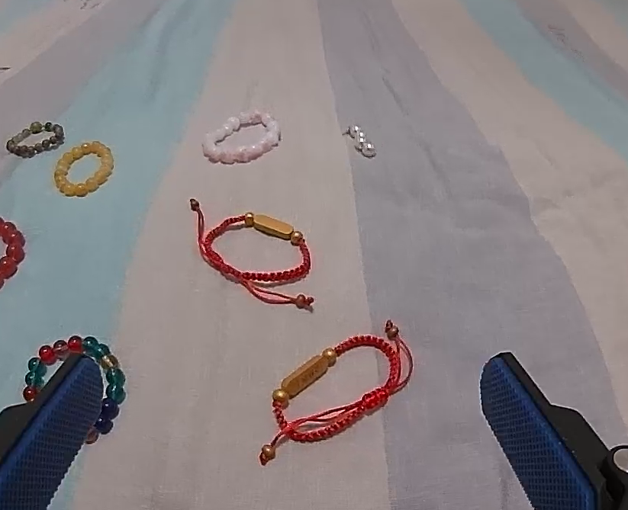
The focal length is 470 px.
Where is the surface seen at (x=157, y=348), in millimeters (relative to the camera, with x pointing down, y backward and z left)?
(51, -242, 84)

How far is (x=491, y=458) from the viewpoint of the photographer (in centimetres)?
20.5

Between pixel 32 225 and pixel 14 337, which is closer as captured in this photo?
pixel 14 337

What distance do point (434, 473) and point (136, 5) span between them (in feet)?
2.88

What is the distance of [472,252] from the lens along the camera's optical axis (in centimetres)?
30.7

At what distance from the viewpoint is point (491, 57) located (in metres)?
0.61

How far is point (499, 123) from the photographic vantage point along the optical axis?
44.9 cm

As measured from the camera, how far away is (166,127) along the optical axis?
409mm

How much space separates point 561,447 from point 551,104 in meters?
0.55

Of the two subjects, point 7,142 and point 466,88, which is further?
point 466,88

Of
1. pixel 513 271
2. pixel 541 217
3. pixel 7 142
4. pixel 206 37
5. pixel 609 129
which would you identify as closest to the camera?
pixel 513 271

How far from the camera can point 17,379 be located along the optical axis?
0.22 meters

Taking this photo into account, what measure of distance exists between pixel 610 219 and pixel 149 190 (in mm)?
374

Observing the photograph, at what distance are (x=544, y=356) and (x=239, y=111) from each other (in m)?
0.34

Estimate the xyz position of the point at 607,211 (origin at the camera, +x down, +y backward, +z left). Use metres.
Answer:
(-0.034, -0.349, -0.253)

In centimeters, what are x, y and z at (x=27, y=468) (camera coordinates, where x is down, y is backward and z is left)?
(4.0, -6.8, 5.1)

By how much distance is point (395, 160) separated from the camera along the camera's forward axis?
38.1cm

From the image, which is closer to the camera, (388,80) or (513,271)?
(513,271)

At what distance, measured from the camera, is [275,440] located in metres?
0.21

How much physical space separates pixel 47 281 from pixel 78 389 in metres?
0.21

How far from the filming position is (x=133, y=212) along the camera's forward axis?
317 millimetres

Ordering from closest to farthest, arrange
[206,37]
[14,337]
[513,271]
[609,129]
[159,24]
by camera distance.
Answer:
[14,337] → [513,271] → [609,129] → [206,37] → [159,24]

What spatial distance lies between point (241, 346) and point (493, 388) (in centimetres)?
16.4
